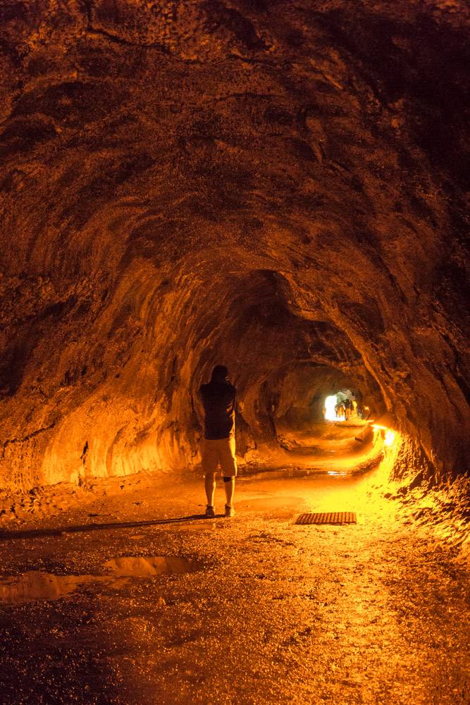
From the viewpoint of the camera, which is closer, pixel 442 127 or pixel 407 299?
pixel 442 127

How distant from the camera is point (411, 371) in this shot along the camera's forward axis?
6.45m

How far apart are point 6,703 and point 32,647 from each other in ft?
1.66

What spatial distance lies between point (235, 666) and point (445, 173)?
322cm

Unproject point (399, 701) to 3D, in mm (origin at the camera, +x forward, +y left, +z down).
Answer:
(2379, -686, 1454)

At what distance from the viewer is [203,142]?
5.21 metres

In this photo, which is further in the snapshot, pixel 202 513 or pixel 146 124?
pixel 202 513

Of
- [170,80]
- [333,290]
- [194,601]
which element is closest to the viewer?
[194,601]

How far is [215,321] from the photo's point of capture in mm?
10508

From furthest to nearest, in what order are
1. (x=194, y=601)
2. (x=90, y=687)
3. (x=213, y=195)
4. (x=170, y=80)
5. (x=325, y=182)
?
1. (x=213, y=195)
2. (x=325, y=182)
3. (x=170, y=80)
4. (x=194, y=601)
5. (x=90, y=687)

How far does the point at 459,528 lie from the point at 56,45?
14.9 ft

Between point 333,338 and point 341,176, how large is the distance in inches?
363

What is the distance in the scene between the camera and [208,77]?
14.1 feet

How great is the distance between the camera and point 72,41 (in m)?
3.97

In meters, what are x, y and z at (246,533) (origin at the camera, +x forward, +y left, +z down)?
(5.41, -0.11, 1.71)

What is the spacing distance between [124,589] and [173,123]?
3.71 metres

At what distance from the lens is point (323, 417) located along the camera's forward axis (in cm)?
2278

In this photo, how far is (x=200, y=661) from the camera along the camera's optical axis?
272 centimetres

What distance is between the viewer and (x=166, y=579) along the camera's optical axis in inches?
157

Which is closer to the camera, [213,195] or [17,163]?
[17,163]

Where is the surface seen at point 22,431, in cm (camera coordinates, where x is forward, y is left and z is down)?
(701, 261, 96)

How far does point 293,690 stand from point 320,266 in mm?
5749

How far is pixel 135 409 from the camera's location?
931 centimetres
